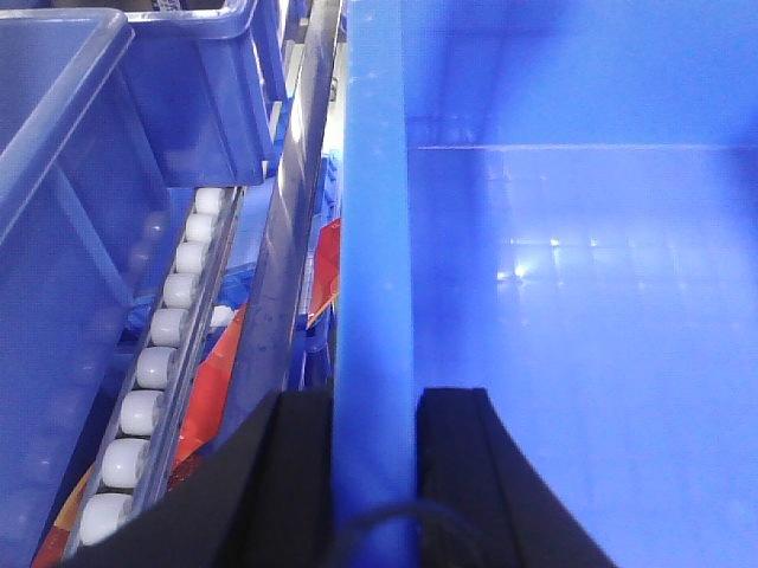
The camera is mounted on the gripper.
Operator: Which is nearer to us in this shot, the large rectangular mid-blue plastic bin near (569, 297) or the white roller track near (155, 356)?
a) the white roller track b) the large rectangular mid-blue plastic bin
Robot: b
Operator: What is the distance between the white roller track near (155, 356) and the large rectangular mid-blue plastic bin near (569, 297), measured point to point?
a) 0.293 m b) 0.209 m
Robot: a
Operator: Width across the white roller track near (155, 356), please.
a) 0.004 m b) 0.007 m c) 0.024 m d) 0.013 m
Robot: c
